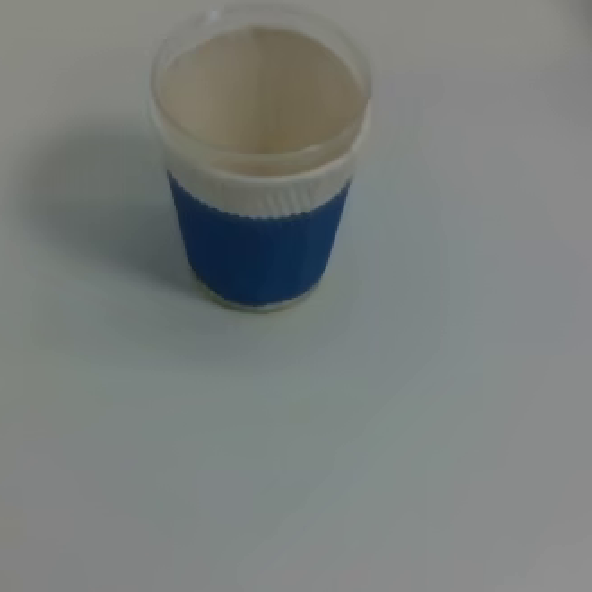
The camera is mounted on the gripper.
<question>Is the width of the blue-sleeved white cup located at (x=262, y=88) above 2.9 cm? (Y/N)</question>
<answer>Y</answer>
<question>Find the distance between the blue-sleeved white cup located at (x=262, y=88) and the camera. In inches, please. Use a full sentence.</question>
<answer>Measured from the camera, the blue-sleeved white cup located at (x=262, y=88) is 15.1 in away.</answer>
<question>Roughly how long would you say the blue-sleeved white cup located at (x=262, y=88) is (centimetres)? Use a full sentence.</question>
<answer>The maximum extent of the blue-sleeved white cup located at (x=262, y=88) is roughly 11.2 cm.</answer>
